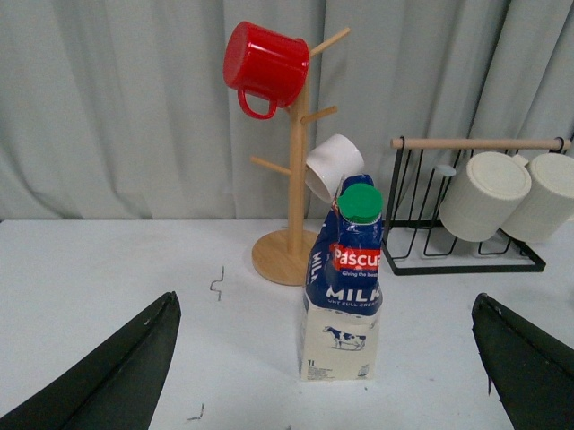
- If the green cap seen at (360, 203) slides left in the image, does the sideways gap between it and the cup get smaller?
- yes
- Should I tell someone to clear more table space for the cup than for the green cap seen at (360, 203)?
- yes
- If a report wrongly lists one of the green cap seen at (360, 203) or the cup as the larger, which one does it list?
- the green cap
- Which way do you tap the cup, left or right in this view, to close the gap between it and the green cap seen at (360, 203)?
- right
